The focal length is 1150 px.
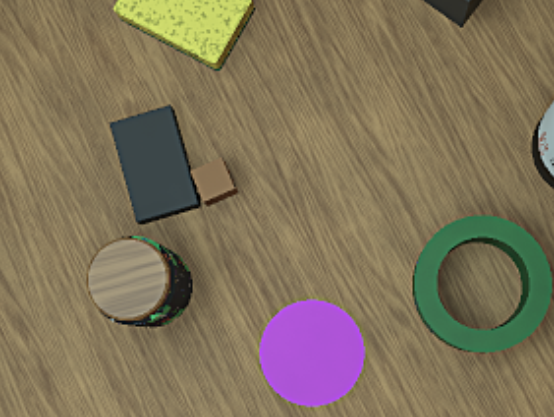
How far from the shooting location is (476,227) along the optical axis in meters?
0.948

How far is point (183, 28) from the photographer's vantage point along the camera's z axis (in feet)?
3.298

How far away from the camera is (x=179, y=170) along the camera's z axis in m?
0.998

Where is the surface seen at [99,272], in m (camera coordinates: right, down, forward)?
(-0.137, 0.049, 0.902)

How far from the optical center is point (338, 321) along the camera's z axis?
3.250ft

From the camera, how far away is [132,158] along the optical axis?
3.290ft

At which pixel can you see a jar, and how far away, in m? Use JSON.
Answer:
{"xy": [138, 282], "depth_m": 0.898}

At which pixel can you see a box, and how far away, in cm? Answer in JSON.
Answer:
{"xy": [156, 164], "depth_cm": 100.0}

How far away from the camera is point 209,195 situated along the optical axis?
3.238 feet

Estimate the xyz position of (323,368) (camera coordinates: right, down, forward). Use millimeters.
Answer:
(40, 136, 987)

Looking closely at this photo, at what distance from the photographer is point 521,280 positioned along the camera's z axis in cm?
98.4

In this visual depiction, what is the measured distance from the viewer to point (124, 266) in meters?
0.901
